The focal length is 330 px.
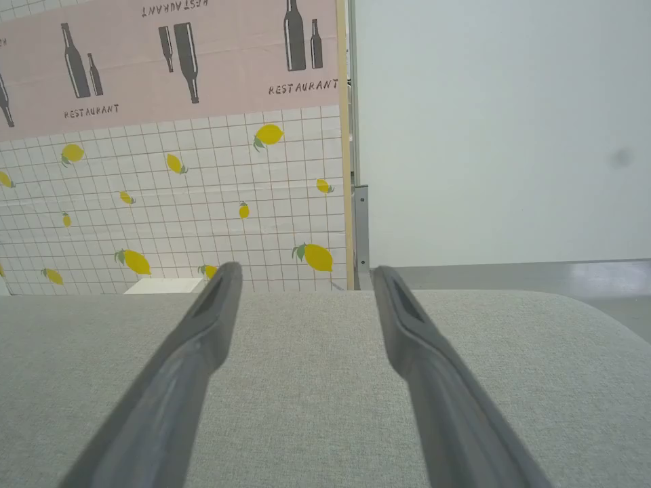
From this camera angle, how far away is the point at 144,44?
0.802 metres

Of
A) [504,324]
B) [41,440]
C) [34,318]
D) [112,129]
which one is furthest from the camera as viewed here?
[112,129]

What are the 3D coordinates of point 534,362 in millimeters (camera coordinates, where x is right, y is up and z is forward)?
(192, -109, 323)

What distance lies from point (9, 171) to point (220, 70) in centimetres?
77.3

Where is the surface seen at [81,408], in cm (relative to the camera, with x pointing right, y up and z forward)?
(-22.0, -15.0, 28.0)

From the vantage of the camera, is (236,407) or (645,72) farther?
(645,72)

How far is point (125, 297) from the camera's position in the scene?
1.610 feet

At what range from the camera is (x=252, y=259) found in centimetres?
100.8

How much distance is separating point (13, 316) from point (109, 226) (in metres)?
0.611

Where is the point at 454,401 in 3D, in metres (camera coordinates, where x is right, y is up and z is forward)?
(0.025, -0.030, 0.066)

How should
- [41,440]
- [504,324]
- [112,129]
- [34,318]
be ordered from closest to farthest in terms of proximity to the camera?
[41,440], [504,324], [34,318], [112,129]

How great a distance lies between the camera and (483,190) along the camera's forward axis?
1059mm

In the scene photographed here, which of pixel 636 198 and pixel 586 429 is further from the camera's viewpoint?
pixel 636 198

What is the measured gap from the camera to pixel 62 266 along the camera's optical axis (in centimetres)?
106.6

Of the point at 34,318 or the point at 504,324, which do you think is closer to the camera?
the point at 504,324

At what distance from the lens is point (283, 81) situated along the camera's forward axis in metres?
0.826

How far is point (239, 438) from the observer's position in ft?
0.829

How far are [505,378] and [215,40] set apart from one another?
0.902 metres

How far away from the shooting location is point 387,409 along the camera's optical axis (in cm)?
27.5

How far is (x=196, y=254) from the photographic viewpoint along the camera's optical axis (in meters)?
1.014

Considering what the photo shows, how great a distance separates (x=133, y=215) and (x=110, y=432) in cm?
108.1

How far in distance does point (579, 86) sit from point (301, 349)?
3.504ft

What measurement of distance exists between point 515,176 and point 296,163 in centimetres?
65.7
